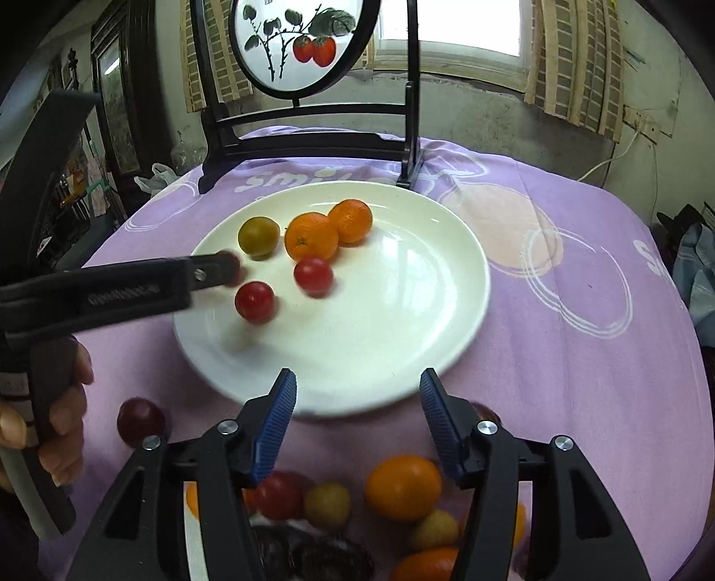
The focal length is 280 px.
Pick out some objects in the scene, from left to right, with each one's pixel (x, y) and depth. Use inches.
red cherry tomato: [254, 301], 7.3 in
red cherry tomato: [279, 497], 4.3 in
red cherry tomato: [314, 275], 8.1 in
white oval plate: [403, 301], 8.3 in

